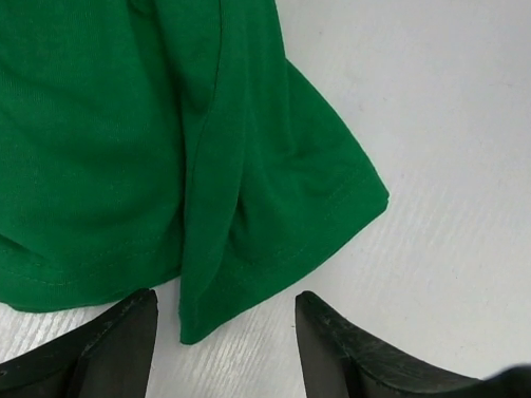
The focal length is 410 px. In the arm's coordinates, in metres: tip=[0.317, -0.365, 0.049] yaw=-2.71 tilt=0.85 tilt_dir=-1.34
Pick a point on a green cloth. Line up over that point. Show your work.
Green cloth: pixel (147, 144)
Spot straight below the gripper: (215, 286)
Error right in the picture ≈ -0.027 m
Error up in the picture ≈ 0.054 m
Picture right, in the arm's axes = (cos(yaw), sin(yaw)) = (cos(-2.71), sin(-2.71)) = (-0.908, -0.418)
Picture up, in the arm's axes = (-sin(yaw), cos(yaw)) = (0.418, -0.908)
Move = error right × picture right + error up × picture up = -0.027 × (-0.908, -0.418) + 0.054 × (0.418, -0.908) = (0.047, -0.038) m
New position = tip + move = (0.317, -0.365) + (0.047, -0.038) = (0.364, -0.403) m
Length of the move = √(0.047² + (-0.038)²) = 0.060 m
Lined up already (within 0.02 m)? 0.060 ≥ 0.02, so no
